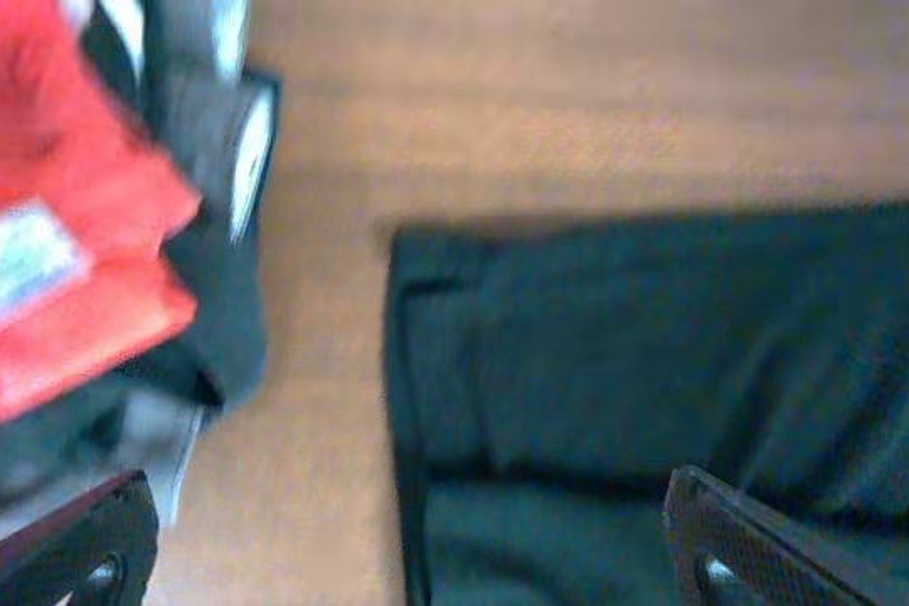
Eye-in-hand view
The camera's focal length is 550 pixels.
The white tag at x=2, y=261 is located 16 cm from the end effector's fingertips.
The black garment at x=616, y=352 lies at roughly 30 cm from the camera.
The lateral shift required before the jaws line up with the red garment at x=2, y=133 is 14 cm left.
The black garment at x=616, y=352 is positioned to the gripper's right.
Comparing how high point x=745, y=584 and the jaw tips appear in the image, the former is lower.
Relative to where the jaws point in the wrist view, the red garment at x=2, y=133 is 4 cm up.
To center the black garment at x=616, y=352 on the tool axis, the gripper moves 11 cm right and 9 cm down.
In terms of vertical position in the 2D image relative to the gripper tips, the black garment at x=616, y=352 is further up.
